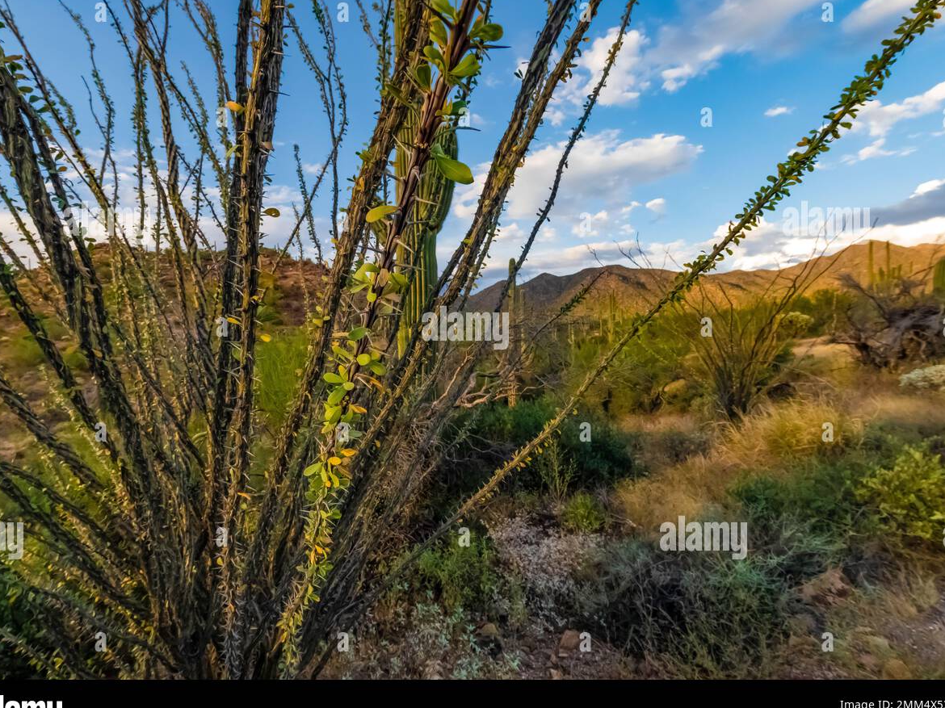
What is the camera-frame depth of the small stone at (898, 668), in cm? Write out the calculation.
Edges: (882, 670), (910, 670)
Physical size across the line of sight ≈ 11.3 cm
Apparent size = 910 − 882 = 28 px
Focal length ≈ 500 px
Distance from the camera = focal length × physical size ÷ apparent size = 500 × 11.3 ÷ 28 = 201.8 cm
